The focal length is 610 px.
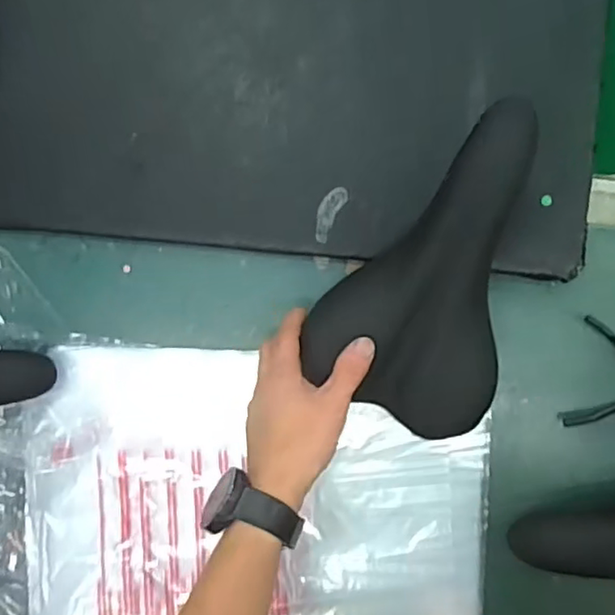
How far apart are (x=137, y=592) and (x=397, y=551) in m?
0.241

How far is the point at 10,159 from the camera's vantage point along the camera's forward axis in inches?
21.63

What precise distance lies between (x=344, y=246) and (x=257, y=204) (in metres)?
0.085

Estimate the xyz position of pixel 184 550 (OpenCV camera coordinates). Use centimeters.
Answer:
(-11.3, 22.3, 55.9)

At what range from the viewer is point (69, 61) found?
1.733ft

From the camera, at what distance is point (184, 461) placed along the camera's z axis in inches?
22.10

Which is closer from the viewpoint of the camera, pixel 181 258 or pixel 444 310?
pixel 444 310

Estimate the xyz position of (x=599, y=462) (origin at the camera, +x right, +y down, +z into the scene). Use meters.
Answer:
(0.253, 0.135, 0.529)

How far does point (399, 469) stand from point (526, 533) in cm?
12.5

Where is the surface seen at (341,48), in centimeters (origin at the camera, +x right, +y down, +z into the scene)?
(2.9, -22.0, 51.7)

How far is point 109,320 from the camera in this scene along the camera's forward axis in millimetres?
563

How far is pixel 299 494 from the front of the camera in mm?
417

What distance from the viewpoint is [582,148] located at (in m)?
0.501

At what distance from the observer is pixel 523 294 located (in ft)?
1.730

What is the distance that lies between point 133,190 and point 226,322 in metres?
0.143

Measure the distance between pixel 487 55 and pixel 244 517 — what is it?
0.406 meters

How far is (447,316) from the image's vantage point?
1.526 feet

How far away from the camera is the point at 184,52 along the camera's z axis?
52.9cm

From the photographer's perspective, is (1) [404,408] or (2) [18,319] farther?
(2) [18,319]

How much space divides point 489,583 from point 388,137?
0.403 m

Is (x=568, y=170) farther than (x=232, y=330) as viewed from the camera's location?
No
